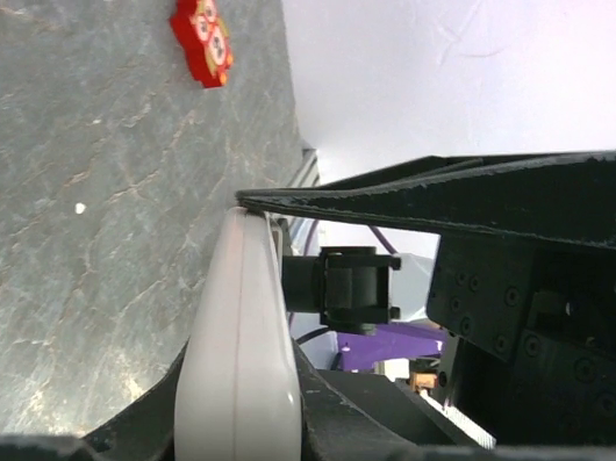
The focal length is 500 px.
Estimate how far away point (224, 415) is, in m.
0.072
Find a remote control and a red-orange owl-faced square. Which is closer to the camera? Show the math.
Remote control: at (238, 383), depth ≈ 7.5 cm
Red-orange owl-faced square: at (203, 38), depth ≈ 38.5 cm
Comparison: 7.5 < 38.5
Closer to the camera: remote control
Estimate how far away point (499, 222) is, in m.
0.122
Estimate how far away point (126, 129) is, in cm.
32.6
